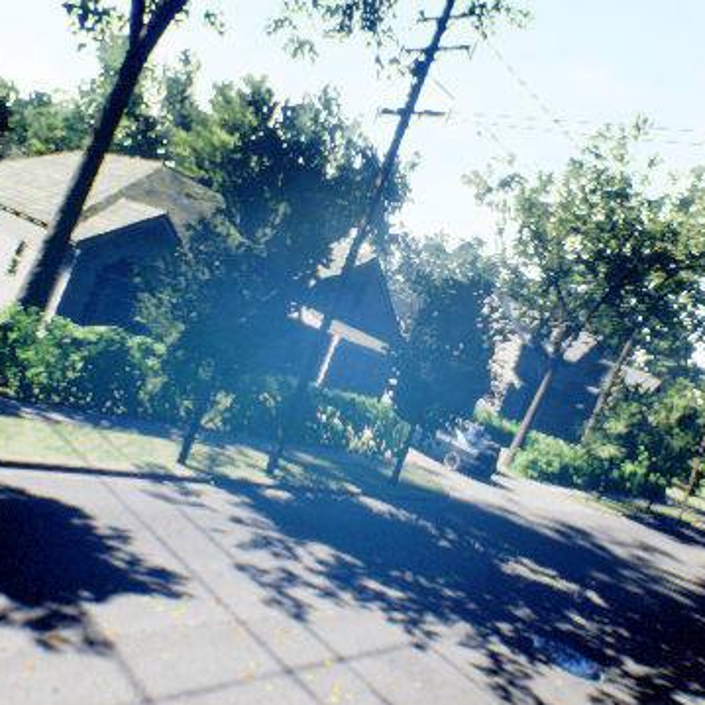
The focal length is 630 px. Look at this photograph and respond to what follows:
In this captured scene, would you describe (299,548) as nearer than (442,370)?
Yes

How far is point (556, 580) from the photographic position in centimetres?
1528

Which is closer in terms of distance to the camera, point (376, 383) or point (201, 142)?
point (376, 383)

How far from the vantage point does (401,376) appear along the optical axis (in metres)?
17.6

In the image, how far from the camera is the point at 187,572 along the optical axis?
350 inches

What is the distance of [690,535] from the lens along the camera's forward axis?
33346 millimetres

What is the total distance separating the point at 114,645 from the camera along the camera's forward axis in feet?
22.4

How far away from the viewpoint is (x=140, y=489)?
11.2 meters

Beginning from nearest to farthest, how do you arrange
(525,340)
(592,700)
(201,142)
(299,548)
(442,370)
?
(592,700), (299,548), (442,370), (525,340), (201,142)

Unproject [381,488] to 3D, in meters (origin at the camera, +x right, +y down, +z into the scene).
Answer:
(0.85, 3.54, 17.39)

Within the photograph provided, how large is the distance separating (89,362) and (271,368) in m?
17.2

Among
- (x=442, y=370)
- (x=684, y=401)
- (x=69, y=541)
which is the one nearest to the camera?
(x=69, y=541)

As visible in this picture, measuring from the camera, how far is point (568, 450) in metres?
42.4

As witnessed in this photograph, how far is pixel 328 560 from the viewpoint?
11186 mm

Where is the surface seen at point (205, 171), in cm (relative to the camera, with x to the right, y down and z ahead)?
(-1504, -1885, 6381)

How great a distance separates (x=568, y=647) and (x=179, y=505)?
7112mm

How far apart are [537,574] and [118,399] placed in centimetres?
1046

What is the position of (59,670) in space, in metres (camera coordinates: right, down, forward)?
(-2.62, 2.83, 6.17)

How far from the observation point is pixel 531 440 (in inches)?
1727

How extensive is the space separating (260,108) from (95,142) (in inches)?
238

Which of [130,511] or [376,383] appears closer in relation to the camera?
[130,511]

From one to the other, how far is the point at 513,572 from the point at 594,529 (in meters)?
11.0

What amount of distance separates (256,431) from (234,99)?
56319 millimetres
